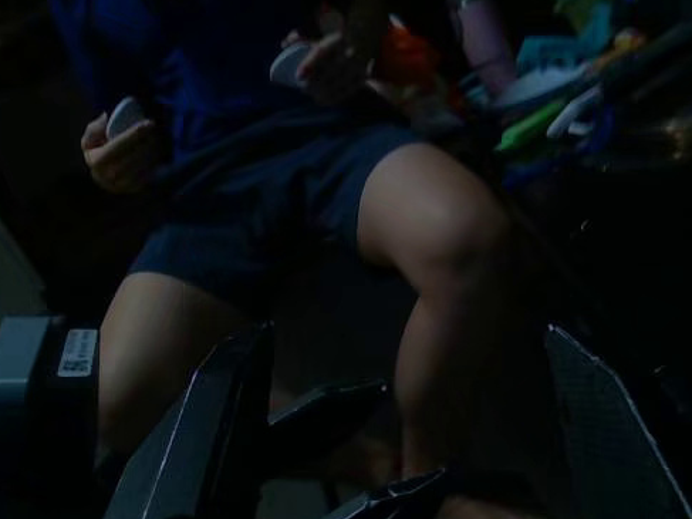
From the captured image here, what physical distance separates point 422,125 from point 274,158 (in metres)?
0.309

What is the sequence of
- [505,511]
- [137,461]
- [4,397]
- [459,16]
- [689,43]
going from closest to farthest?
[137,461]
[4,397]
[689,43]
[505,511]
[459,16]

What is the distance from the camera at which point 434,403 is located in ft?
2.152

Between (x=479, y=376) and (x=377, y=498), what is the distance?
46.8 cm

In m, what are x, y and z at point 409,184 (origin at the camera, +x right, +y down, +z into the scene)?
(0.070, -0.083, 0.621)

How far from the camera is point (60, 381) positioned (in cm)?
17.2

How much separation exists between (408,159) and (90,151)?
0.393m

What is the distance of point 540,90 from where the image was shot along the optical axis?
866 millimetres

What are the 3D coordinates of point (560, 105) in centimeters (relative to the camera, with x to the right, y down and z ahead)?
(25.9, -18.6, 67.7)

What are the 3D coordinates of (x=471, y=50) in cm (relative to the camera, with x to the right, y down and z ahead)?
(22.8, -38.0, 102.5)

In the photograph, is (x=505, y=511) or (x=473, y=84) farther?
(x=473, y=84)

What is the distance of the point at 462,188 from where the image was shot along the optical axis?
0.581 metres

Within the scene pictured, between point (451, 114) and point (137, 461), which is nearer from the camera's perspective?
point (137, 461)

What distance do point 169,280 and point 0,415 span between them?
0.576 m

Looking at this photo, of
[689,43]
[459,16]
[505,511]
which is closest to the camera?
[689,43]

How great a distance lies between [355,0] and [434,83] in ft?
0.766

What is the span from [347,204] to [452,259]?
0.204 metres

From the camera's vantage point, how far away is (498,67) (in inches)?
40.33

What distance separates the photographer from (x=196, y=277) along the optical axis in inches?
29.30

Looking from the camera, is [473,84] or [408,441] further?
[473,84]

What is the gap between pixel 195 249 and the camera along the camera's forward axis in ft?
2.524

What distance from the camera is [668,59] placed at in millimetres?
577

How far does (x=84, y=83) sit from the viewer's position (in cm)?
88.8
